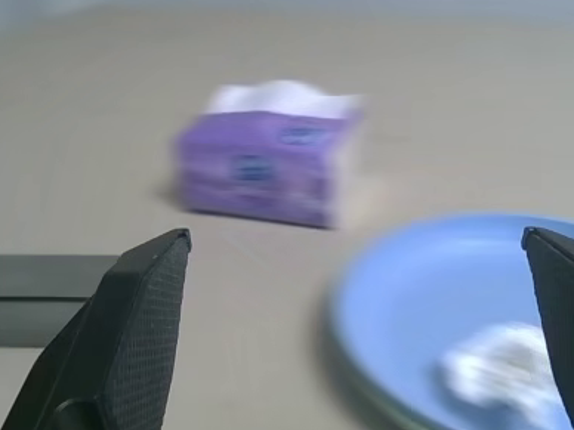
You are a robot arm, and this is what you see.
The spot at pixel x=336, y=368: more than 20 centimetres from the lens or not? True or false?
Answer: true
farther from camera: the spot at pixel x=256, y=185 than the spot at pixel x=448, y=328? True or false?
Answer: true
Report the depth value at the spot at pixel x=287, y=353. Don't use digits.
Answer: thirty-three centimetres
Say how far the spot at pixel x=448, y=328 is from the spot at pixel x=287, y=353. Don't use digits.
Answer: nine centimetres
